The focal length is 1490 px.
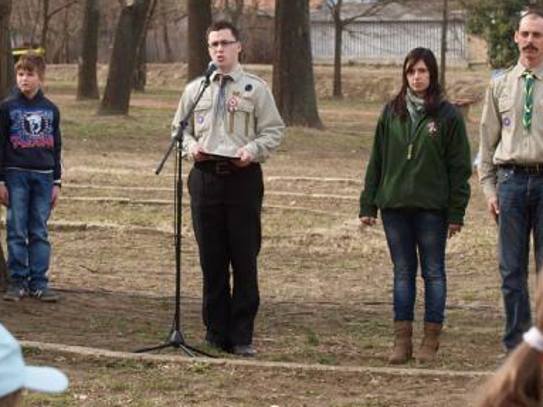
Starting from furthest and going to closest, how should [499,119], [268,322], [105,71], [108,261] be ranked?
[105,71]
[108,261]
[268,322]
[499,119]

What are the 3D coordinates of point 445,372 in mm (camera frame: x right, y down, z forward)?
(959, 928, 8230)

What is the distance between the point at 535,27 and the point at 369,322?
285cm

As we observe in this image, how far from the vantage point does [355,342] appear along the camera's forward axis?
31.4 ft

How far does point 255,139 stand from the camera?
28.9 feet

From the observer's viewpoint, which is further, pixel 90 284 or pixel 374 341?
pixel 90 284

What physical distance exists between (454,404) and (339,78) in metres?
42.0

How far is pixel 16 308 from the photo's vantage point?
10220 mm

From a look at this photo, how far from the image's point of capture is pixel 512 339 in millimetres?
8885

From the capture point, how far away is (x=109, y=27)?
67.7 metres

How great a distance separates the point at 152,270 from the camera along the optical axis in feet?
41.8

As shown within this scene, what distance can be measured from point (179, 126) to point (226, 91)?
35 cm

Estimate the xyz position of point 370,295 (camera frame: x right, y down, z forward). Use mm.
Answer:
(772, 718, 11622)

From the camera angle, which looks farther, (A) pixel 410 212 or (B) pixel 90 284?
(B) pixel 90 284

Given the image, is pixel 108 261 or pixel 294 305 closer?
pixel 294 305

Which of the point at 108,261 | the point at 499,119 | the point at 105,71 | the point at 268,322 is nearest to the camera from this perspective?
the point at 499,119

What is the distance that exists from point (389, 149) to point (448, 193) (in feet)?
1.43

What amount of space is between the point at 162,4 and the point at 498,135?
171 ft

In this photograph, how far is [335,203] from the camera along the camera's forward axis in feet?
57.3

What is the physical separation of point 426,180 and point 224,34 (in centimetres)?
146

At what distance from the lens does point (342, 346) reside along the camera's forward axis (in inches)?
370

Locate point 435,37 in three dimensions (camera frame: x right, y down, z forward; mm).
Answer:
(7059, -7124, 64081)

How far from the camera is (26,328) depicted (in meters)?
9.60
